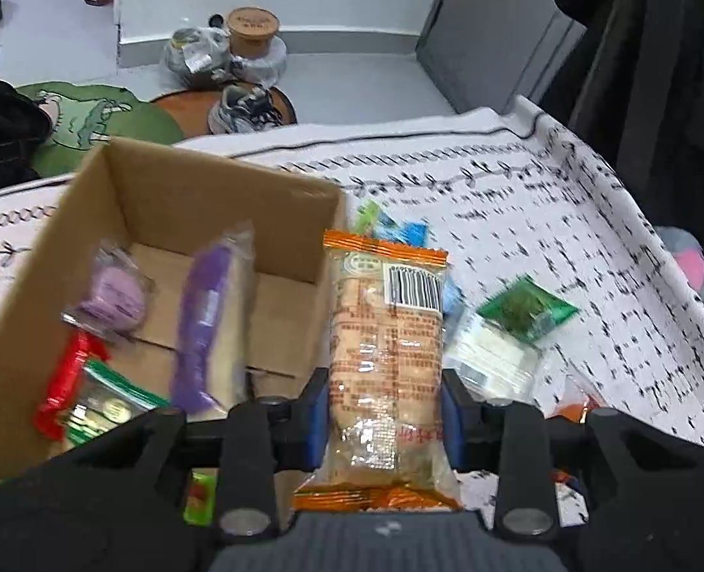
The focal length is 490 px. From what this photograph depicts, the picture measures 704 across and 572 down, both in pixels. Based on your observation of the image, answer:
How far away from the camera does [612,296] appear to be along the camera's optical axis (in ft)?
1.190

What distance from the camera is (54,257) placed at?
0.220 m

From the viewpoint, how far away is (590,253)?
0.383 meters

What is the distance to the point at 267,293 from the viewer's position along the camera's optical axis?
12.21 inches

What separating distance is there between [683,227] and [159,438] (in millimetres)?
475

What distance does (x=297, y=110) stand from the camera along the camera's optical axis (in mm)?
1143

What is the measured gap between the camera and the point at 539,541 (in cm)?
5.6

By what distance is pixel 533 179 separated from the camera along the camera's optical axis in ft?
1.375

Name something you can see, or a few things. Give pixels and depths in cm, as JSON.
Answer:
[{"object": "cardboard box", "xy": [157, 195], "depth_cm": 27.2}, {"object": "tablecloth", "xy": [528, 170], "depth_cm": 42.4}]

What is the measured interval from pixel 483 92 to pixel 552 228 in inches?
36.63

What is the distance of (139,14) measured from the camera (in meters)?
1.018

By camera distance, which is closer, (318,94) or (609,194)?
(609,194)

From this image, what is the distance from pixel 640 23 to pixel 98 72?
1.232 m

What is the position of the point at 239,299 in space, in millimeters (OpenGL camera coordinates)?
(-62, -8, -264)

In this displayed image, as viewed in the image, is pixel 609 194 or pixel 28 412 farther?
pixel 609 194

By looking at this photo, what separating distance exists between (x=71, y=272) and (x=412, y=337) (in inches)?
7.95

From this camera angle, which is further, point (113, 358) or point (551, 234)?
point (551, 234)

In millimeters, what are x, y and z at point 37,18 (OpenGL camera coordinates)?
(-1051, 847, -1145)
